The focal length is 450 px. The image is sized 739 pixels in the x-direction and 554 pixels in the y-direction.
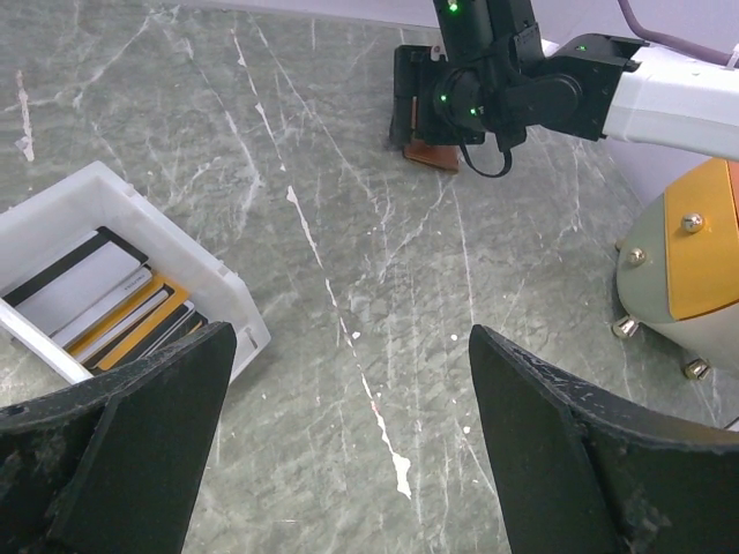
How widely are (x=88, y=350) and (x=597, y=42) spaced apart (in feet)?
1.475

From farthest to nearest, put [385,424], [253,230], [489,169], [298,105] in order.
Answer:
[489,169] > [298,105] > [253,230] > [385,424]

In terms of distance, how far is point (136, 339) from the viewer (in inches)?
13.58

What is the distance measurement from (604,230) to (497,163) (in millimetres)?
197

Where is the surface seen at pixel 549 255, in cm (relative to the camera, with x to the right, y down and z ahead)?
(24.1, -3.2, 60.1)

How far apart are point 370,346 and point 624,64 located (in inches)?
12.07

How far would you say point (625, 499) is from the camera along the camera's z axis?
67 mm

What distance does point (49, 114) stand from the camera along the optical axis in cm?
41.3

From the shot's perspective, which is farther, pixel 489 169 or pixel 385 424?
pixel 489 169

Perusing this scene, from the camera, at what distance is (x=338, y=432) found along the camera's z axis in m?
0.391

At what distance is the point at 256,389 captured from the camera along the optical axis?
0.380 meters

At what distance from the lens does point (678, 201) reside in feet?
1.842

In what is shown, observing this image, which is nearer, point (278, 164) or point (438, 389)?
point (438, 389)

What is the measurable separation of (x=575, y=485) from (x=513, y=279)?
0.494m

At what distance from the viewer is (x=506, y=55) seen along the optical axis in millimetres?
363

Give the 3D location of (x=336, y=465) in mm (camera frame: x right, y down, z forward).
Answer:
(-27, 156, 378)

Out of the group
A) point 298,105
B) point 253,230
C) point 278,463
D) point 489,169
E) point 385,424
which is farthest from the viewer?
point 489,169

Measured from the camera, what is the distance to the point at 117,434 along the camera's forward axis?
3.41 inches

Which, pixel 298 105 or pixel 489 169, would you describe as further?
pixel 489 169

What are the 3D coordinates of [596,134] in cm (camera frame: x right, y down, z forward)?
(17.6, -11.2, 34.7)

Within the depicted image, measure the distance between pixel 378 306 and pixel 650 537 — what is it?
400mm

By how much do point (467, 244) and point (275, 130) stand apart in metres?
0.260

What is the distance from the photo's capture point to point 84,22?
0.473m
